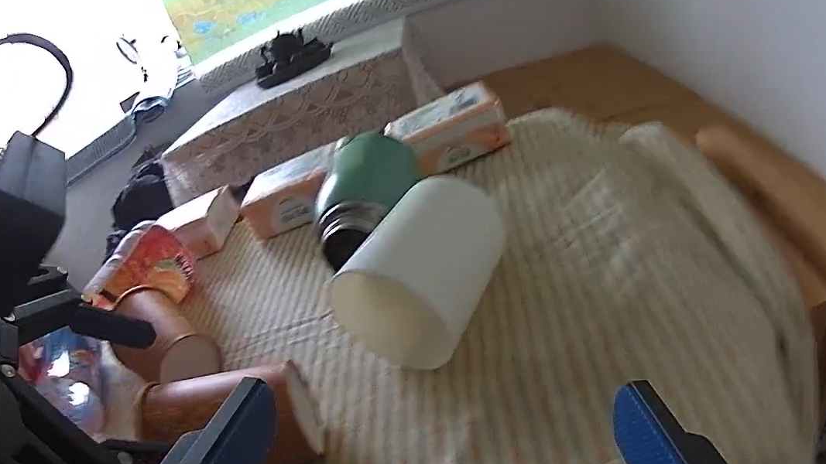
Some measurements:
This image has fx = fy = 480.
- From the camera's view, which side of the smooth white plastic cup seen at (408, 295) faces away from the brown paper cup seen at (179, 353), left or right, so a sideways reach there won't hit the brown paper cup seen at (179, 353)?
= right
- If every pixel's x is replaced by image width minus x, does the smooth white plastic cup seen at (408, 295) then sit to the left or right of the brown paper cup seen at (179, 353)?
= left
